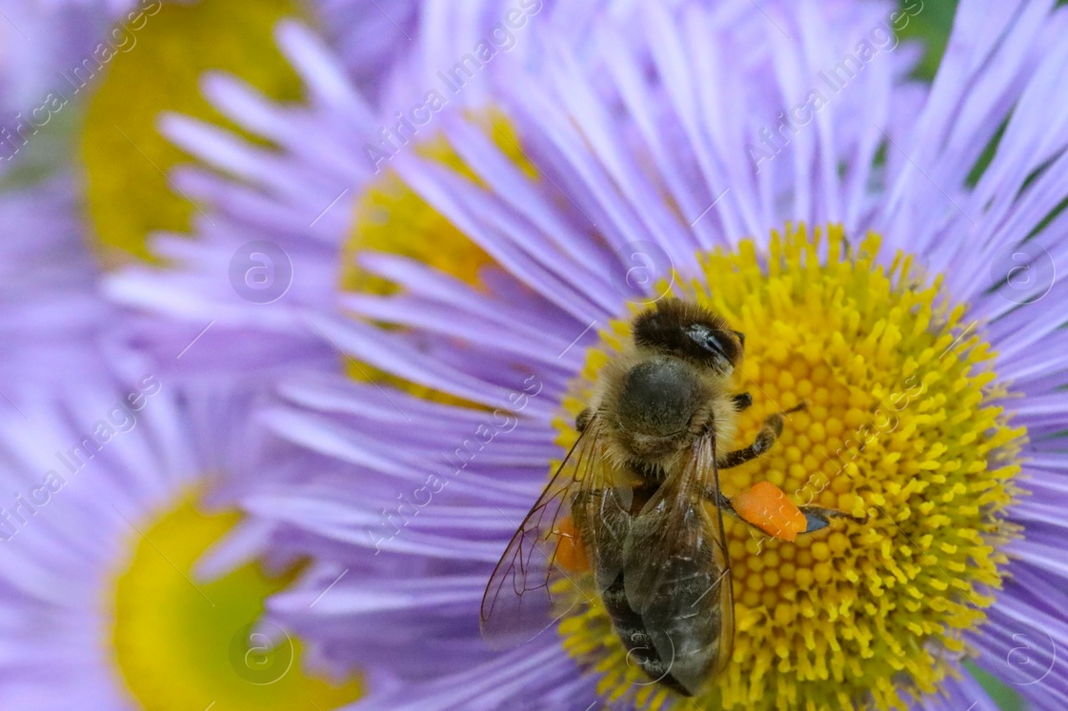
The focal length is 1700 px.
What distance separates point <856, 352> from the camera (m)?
Approximately 0.055 m
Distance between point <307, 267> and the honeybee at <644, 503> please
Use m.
Approximately 0.021 m
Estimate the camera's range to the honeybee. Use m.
Approximately 0.053 m
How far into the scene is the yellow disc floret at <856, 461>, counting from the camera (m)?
Approximately 0.054 m
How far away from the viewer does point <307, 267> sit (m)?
Approximately 0.068 m
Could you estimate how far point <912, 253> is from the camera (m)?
Approximately 0.058 m
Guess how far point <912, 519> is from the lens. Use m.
Approximately 0.054 m
